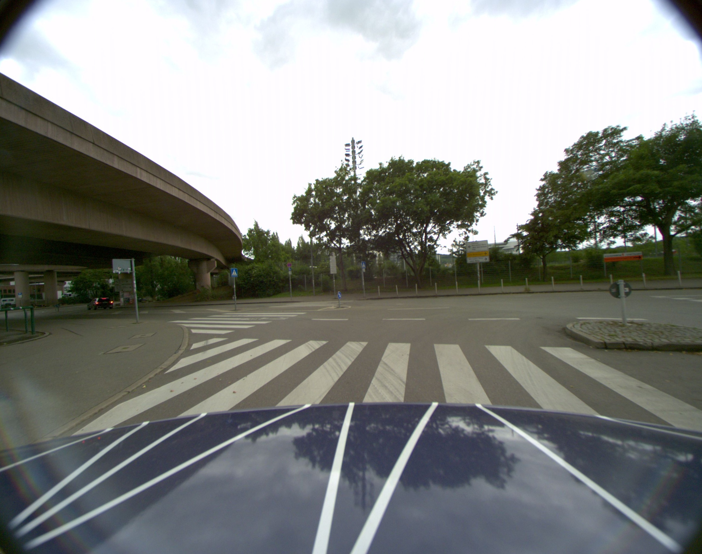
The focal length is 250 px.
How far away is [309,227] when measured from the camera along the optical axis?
923 inches

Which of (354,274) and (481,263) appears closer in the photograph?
(481,263)

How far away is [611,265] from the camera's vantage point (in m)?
24.1

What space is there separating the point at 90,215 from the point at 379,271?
86.8 ft

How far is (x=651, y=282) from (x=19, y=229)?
39.8 meters

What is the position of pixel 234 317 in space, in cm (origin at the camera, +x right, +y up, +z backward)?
(-654, -209, -1368)

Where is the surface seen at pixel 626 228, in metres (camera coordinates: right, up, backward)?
(21.82, 4.05, -19.65)

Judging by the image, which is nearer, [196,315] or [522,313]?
[522,313]

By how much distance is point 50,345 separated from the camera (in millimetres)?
7485

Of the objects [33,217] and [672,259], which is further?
[672,259]

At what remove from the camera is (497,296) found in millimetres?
17025

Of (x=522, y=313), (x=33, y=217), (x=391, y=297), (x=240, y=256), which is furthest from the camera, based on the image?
(x=240, y=256)

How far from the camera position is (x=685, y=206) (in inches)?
793

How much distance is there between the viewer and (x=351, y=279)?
106 feet

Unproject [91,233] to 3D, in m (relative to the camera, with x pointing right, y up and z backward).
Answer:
(-16.14, 2.84, -15.25)

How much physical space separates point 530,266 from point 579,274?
3894mm

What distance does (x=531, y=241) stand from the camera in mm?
21625

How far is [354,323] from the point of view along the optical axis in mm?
9532

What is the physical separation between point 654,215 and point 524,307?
59.3 feet

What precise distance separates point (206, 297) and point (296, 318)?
29.1 meters

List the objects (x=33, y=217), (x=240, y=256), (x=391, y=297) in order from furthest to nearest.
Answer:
(x=240, y=256), (x=391, y=297), (x=33, y=217)

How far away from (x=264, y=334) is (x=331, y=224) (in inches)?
925

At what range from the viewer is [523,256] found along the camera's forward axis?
26160 millimetres
